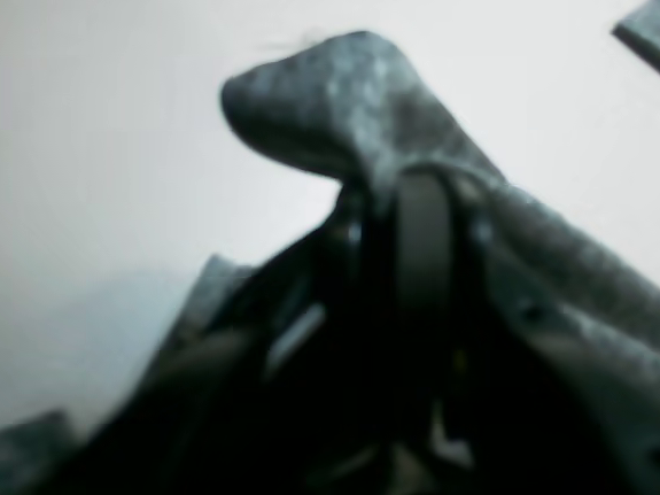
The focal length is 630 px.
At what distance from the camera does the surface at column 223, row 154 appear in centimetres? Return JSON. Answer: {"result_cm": 24.6}
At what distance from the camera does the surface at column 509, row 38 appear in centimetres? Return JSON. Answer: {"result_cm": 30.9}
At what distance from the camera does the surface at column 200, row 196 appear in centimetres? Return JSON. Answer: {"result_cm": 23.6}
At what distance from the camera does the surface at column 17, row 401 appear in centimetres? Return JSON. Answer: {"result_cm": 19.4}
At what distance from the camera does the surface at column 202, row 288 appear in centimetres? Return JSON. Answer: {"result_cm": 22.0}
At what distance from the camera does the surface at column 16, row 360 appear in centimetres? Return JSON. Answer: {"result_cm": 19.9}
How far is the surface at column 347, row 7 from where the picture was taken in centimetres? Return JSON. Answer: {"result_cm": 29.7}
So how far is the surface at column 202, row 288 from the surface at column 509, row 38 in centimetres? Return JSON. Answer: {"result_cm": 20.0}
